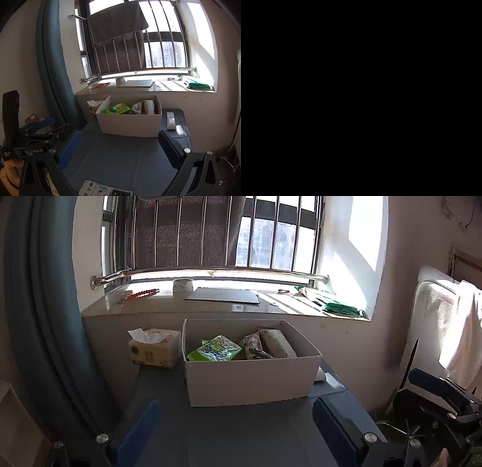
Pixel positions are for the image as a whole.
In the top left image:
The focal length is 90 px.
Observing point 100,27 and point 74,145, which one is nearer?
point 74,145

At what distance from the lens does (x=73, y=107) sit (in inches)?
29.47

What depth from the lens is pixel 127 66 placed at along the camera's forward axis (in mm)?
969

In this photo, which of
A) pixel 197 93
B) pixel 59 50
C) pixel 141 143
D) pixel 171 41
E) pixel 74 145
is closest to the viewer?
pixel 74 145

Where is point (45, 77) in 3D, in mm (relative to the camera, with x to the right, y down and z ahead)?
(-623, -226, 586)

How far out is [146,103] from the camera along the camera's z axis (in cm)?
46.2

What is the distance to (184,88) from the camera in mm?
504

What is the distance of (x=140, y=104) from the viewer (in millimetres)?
488

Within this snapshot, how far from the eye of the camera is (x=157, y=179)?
0.20m

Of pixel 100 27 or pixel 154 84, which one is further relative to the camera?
pixel 100 27

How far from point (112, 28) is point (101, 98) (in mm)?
776

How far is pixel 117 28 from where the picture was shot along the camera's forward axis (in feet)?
2.43

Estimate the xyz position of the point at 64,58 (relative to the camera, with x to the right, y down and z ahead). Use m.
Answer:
(-0.511, -0.431, 0.689)

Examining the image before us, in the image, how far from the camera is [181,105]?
0.50 metres

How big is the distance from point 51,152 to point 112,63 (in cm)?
108.1

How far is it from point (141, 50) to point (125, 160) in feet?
3.13

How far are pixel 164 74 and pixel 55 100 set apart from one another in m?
1.16
